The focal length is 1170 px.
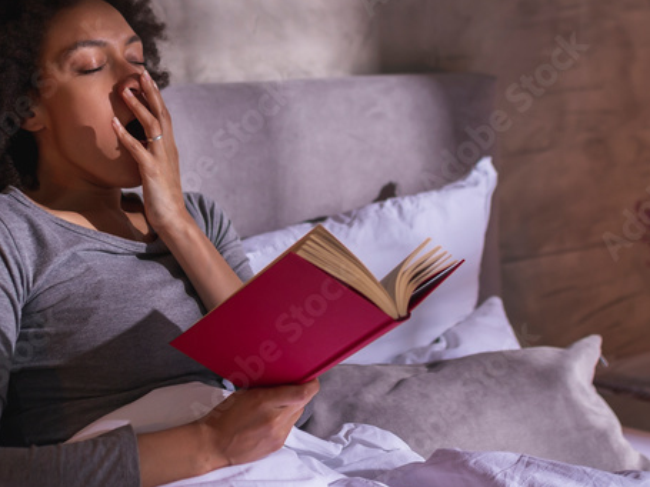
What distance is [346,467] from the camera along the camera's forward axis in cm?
149

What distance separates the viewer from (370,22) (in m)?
2.40

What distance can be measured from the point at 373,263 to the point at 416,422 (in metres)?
0.45

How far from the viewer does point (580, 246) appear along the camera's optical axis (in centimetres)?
279

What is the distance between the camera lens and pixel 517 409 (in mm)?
1713

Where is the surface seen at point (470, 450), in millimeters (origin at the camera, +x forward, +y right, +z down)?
(1541, 190, 269)

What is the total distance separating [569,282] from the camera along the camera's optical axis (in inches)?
109

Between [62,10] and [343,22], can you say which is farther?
[343,22]

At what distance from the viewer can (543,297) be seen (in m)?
2.72

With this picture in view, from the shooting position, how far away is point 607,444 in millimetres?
1727

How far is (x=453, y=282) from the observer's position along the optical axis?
84.6 inches

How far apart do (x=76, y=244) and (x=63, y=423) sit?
0.24m

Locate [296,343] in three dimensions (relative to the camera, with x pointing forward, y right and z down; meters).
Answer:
(1.25, -0.03, 0.11)

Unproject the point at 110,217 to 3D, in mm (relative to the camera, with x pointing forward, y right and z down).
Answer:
(1723, -315, -38)

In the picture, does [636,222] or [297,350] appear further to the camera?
[636,222]

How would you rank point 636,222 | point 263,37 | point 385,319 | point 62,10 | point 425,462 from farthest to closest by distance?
point 636,222 → point 263,37 → point 62,10 → point 425,462 → point 385,319

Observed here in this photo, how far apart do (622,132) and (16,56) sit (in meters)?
1.66

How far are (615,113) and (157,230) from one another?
60.1 inches

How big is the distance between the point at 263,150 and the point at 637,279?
1.24m

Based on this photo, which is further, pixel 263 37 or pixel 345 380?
pixel 263 37

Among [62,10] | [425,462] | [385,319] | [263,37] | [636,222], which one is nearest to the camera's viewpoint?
[385,319]

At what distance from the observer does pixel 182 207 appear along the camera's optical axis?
170cm

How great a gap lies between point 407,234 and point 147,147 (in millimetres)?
578
